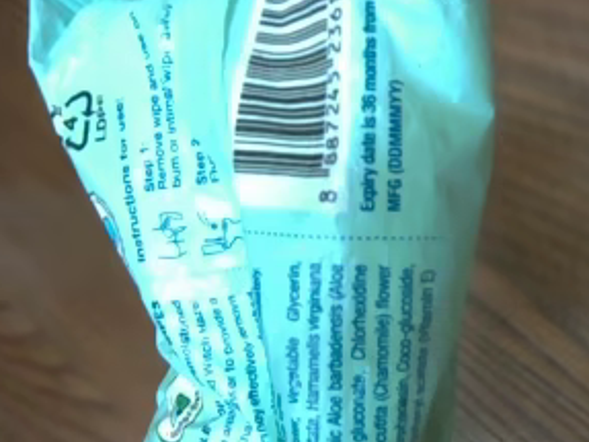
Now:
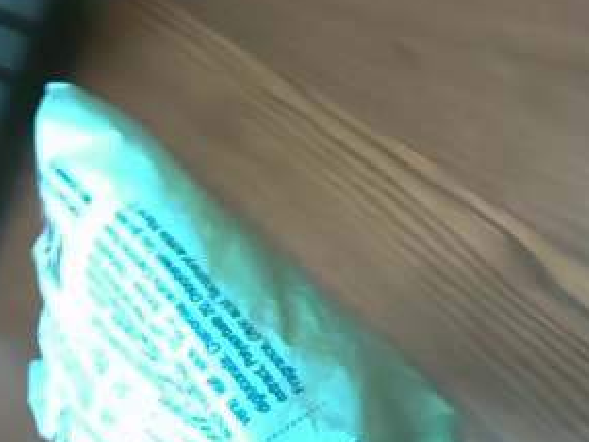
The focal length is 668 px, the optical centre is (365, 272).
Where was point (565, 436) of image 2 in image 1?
[470, 428]
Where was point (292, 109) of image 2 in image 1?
hidden
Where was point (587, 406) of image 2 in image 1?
[491, 398]
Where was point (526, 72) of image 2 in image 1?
hidden
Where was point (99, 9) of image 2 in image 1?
out of view
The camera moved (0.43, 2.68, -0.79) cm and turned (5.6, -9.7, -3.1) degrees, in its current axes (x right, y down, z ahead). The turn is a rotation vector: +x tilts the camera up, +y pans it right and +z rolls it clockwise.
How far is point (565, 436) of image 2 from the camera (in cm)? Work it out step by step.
Same point in image 1: (470, 428)
Lens distortion: small
Without the rotation = (470, 428) rotated by (-5.6, 9.7, 3.1) degrees = (584, 516)
Disparity in y = 516 - 436 = 80 px
Pixels from centre = 516 - 272 = 244 px
Depth = (focal length * move down - pixels from centre * move ahead) / disparity = (668 * 2.68 - 244 * (-0.79)) / 80 = (1790.24 - (-192.76)) / 80 = 1983 / 80 = 24.8 cm
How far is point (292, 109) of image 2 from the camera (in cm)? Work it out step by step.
Same point in image 1: hidden, so can't triangulate
Depth by eye: about 34.9 cm
